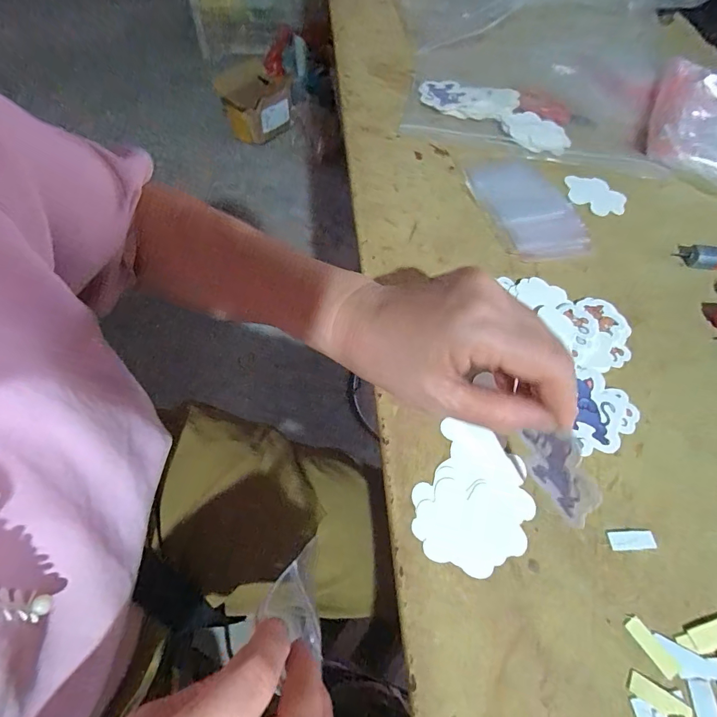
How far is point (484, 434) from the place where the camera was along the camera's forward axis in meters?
0.28

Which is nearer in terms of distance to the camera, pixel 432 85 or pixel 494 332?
pixel 494 332

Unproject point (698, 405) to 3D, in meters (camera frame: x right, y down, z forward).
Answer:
(0.248, 0.034, 0.298)

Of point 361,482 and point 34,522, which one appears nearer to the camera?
point 34,522

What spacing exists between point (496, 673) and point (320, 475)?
182 mm

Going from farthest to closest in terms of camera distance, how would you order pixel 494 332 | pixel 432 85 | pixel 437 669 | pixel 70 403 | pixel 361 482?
pixel 432 85, pixel 361 482, pixel 70 403, pixel 437 669, pixel 494 332

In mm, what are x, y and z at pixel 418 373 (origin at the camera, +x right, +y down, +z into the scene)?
(30, 7, 204)

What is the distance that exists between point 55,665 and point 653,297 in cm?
49.8

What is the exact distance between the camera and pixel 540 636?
0.22 meters

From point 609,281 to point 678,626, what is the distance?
25.6 cm

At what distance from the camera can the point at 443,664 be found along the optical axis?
21.5 centimetres

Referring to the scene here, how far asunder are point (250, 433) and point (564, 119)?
50.9 centimetres

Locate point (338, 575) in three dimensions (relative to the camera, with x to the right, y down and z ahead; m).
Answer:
(-0.015, 0.164, 0.310)

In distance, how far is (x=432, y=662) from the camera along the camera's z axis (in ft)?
0.71

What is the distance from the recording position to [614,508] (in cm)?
26.1

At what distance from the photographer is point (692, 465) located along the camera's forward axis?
0.28 m

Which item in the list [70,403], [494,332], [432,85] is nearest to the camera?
[494,332]

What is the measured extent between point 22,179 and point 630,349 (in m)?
0.41

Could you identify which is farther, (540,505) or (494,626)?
(540,505)

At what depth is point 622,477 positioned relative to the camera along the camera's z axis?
0.894 ft

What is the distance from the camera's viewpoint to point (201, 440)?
37.0cm

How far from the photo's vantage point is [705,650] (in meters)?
0.22

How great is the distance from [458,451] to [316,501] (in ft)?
0.42
